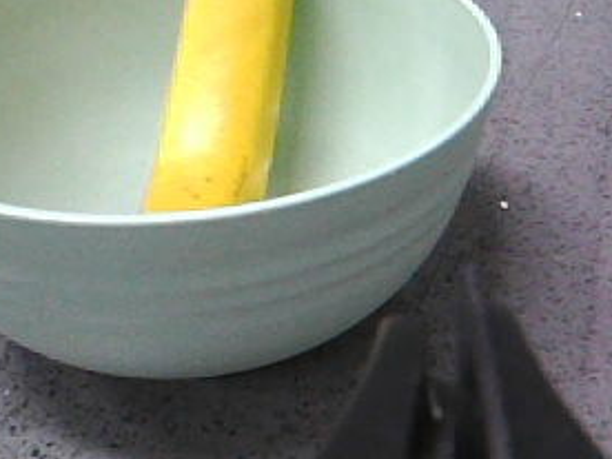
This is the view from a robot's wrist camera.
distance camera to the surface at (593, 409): 34.5 cm.
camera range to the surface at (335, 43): 42.0 cm.
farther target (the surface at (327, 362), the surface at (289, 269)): The surface at (327, 362).
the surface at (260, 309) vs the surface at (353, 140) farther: The surface at (353, 140).
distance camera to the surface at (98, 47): 42.5 cm.
